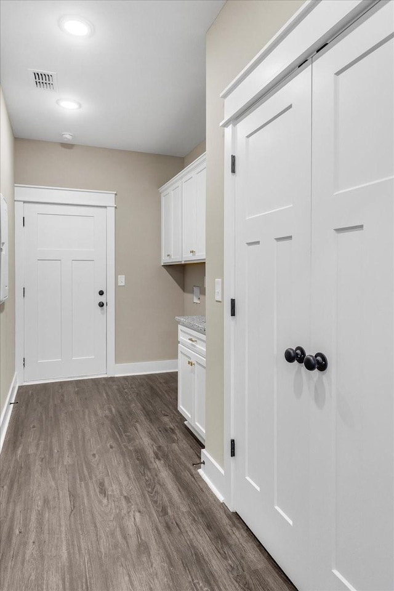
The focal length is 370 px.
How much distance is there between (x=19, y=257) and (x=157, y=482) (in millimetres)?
3044

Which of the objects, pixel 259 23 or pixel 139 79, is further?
pixel 139 79

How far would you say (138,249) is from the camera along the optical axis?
15.4 ft

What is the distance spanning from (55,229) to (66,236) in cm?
14

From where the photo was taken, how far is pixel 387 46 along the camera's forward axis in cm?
101

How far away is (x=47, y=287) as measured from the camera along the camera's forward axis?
4.29 meters

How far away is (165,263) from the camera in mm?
4637

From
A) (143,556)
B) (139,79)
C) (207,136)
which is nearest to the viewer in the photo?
(143,556)

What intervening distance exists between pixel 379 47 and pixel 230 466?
1.83m

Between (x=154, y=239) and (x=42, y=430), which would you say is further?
(x=154, y=239)

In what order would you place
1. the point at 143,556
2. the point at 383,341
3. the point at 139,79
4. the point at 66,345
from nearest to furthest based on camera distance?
the point at 383,341 < the point at 143,556 < the point at 139,79 < the point at 66,345

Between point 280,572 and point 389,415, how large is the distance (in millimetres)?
951

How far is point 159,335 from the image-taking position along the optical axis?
4.82 metres

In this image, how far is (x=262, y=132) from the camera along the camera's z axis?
1.63 metres

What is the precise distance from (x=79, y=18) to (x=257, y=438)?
2545 mm

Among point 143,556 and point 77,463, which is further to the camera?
point 77,463

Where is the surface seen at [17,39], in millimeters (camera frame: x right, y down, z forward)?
(-1158, -1651, 2410)

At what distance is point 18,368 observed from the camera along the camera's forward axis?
13.6ft

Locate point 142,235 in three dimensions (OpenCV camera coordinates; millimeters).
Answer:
(-689, -759, 4723)

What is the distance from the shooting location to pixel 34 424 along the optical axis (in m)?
3.06

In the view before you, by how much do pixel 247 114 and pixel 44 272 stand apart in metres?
3.27

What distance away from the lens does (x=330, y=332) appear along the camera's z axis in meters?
1.24

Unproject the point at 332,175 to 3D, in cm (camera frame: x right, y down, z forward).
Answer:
(44, -39, 121)
